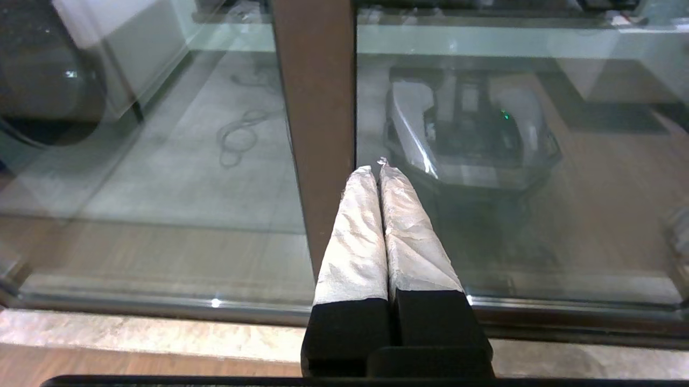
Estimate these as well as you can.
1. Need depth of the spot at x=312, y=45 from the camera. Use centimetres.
Approximately 21 centimetres.
